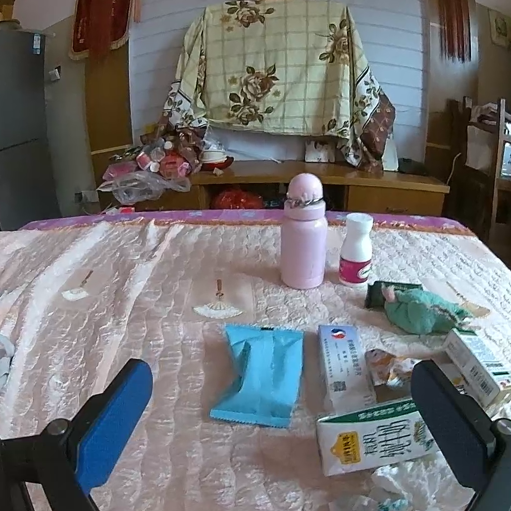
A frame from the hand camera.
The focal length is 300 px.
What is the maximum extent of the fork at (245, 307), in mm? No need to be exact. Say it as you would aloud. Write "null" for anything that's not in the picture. null
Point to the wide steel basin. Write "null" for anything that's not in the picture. null
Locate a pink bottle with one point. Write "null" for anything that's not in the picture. (305, 232)
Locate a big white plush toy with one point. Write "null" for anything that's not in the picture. null
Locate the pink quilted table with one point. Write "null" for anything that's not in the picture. (131, 292)
